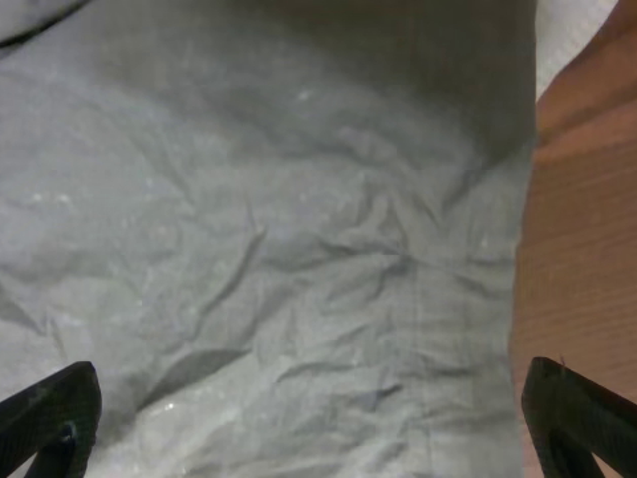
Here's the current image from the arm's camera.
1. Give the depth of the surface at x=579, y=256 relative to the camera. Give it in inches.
8.2
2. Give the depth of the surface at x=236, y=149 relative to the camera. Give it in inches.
7.8
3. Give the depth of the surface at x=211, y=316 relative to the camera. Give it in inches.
8.7
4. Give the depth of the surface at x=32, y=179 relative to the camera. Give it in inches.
8.0
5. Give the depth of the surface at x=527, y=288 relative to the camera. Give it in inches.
8.4
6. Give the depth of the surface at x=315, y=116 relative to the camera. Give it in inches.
7.6
